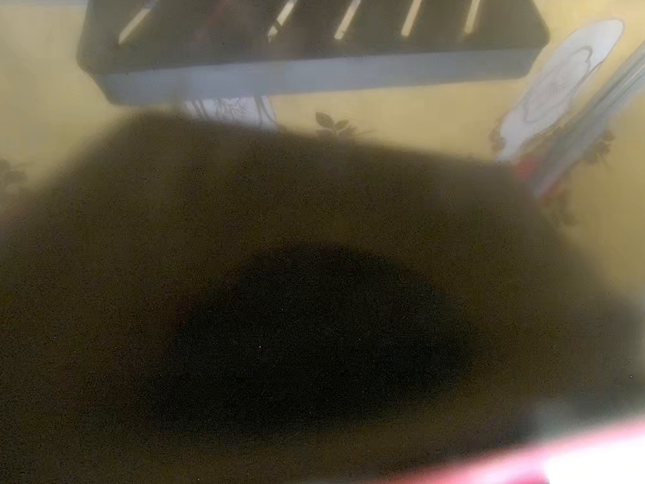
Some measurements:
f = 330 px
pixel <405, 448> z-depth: 8.0 cm
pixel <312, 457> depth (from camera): 8.1 cm
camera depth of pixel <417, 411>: 8.6 cm
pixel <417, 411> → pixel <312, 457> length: 3.0 cm
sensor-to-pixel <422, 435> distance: 8.1 cm
